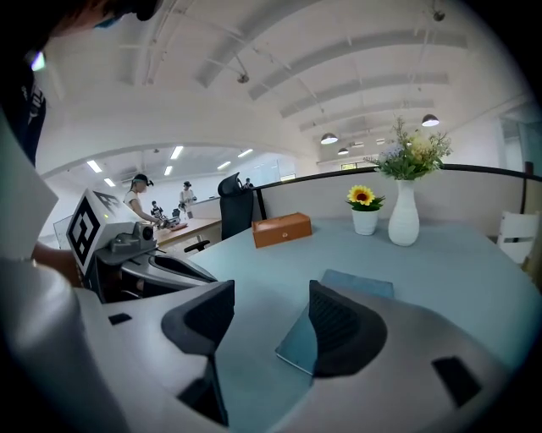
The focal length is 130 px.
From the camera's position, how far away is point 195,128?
198.6cm

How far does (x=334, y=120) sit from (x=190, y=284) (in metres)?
5.776

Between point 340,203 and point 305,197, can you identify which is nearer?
point 340,203

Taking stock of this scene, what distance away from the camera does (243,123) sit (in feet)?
9.241

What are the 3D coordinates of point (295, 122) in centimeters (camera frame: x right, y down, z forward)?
(96.4, -363.8, 406.6)

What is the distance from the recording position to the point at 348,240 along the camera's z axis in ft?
1.362

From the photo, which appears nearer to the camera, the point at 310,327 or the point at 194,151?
the point at 310,327

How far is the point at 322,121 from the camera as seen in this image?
3.916 metres

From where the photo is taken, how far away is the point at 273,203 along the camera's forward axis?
3.024ft

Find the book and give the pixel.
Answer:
(301, 343)

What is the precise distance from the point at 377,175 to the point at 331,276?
55.0 centimetres

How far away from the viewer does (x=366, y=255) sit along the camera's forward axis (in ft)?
1.010

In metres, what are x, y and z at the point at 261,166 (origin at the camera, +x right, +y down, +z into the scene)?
(-0.393, -2.324, 5.345)

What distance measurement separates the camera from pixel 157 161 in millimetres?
3431

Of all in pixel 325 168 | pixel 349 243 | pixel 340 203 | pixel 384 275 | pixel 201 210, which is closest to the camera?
pixel 384 275

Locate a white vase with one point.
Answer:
(405, 215)

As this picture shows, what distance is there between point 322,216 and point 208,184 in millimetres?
5491

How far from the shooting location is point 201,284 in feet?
0.367

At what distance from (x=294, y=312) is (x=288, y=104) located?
15.988 feet
